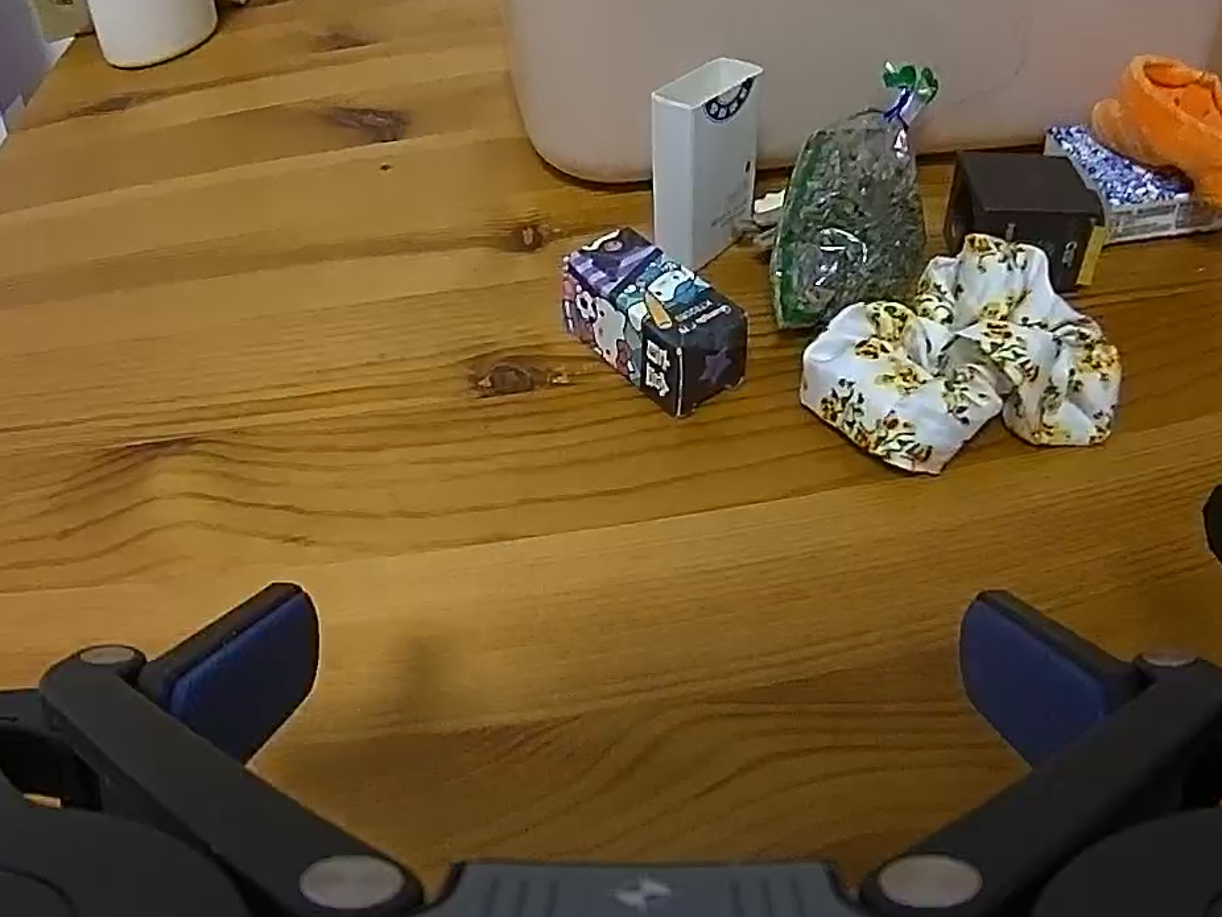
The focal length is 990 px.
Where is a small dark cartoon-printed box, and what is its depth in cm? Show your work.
Pixel: (644, 312)
Edge pixels: (570, 255), (735, 384)
Size in the image = √((735 − 570)² + (384 − 255)²) = 209 px
Real size ≈ 5.8 cm
Distance from the camera = focal length × real size ÷ size in the image = 990 × 5.8 ÷ 209 = 27.5 cm
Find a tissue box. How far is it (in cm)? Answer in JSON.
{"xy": [1143, 198], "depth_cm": 30.0}
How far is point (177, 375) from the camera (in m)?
0.275
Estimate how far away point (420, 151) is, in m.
0.362
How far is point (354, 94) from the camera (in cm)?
40.1
